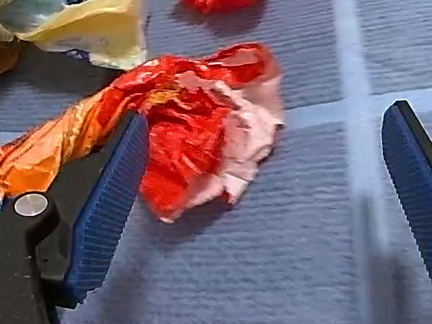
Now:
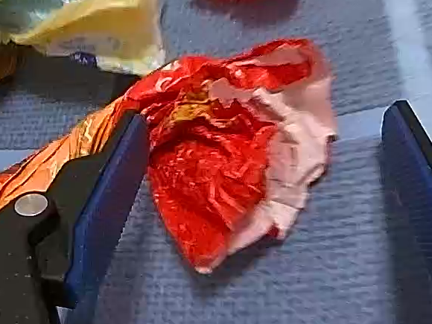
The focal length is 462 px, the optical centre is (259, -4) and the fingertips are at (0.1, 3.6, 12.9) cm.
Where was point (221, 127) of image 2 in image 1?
[187, 109]
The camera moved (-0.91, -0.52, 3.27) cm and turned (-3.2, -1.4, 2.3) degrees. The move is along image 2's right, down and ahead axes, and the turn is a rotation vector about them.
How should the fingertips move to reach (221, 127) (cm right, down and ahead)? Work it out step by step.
Match in image 1: (187, 109)
Lens distortion: small
Corrected for the turn = (187, 109) rotated by (3.2, 1.4, -2.3) degrees = (203, 84)
Disparity in y = 84 - 127 = -43 px
Pixels from centre = 84 - (-4) = 88 px
Depth = (focal length * move down - pixels from centre * move ahead) / disparity = (462 * (-0.52) - 88 * 3.27) / (-43) = (-240.24 - 287.76) / (-43) = -528 / (-43) = 12.3 cm
Right of the camera = (x - centre x) * depth / focal length = (221 - 259) * 12.3 / 462 = -1.0 cm
Down from the camera = (y - centre y) * depth / focal length = (127 - (-4)) * 12.3 / 462 = 3.5 cm
From the fingertips = (right, down, depth) - fingertips = (-1.0, 3.5, 12.3) - (0.1, 3.6, 12.9) = (-1.1, -0.1, -0.6) cm
Between the fingers? yes
